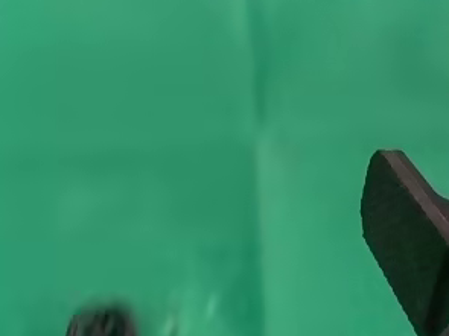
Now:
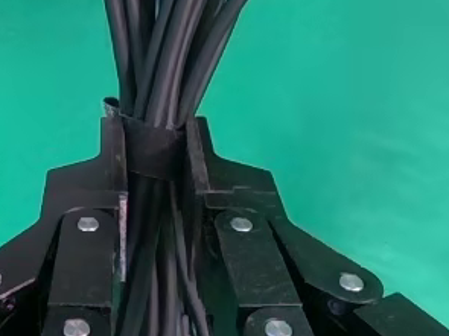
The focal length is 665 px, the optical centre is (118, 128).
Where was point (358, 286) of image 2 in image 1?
on the gripper
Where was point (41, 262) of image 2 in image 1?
on the gripper
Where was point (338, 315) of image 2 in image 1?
on the gripper
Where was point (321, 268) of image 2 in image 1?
on the gripper
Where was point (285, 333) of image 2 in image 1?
on the gripper
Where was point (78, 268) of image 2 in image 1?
on the gripper
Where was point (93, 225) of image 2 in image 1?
on the gripper
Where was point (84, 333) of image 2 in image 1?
on the gripper
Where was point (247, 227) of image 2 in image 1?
on the gripper
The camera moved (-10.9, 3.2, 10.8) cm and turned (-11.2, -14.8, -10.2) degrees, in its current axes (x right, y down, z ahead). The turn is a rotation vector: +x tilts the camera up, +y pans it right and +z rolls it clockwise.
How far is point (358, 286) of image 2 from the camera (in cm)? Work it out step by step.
Same point in image 1: it moves with the camera, so can't triangulate
Depth by eye ≈ 10.6 cm
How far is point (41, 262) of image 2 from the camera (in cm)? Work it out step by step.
Same point in image 1: it moves with the camera, so can't triangulate
Depth by eye ≈ 11.2 cm
